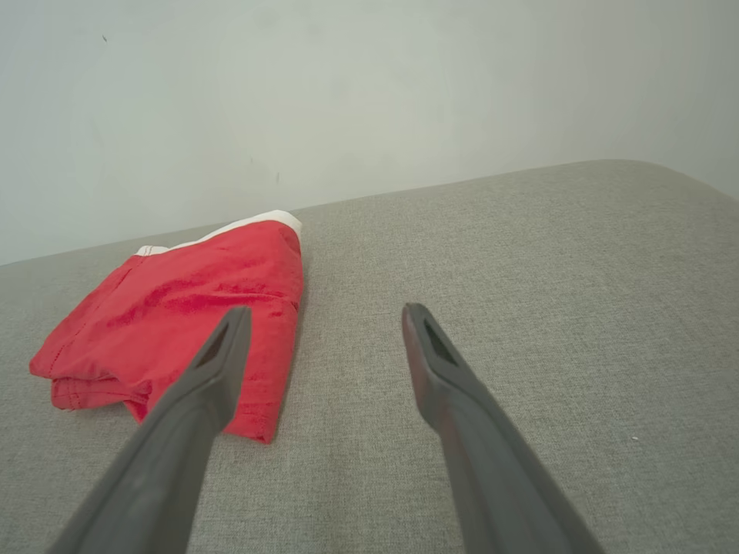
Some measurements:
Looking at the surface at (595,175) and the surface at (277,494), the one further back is the surface at (595,175).
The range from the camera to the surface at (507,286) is 27.3 cm.
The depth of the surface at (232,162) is 61.3 cm.
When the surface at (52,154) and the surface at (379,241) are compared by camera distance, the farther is the surface at (52,154).
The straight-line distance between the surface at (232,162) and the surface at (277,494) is 55.7 cm.
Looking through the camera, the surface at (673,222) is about 32.3 cm away.
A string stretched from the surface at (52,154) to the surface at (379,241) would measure 62.3 cm.
